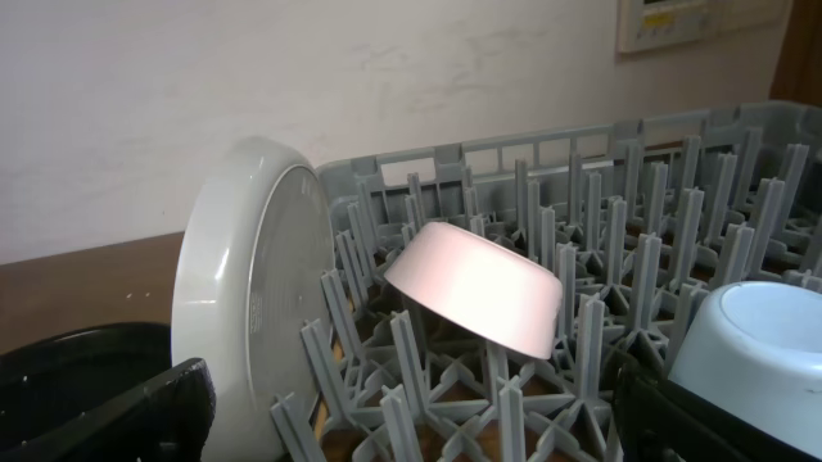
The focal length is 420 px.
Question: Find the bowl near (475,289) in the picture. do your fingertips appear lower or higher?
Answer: lower

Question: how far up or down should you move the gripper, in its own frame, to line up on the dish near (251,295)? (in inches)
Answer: down: 1.6 in

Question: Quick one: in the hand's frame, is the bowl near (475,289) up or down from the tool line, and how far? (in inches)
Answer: down: 2.3 in

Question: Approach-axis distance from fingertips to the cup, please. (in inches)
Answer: about 2.3 in

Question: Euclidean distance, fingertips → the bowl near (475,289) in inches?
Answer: about 5.8 in

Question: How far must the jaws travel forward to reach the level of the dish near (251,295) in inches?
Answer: about 3.8 in

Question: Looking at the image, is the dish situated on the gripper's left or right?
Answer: left

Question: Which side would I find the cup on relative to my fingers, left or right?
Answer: right

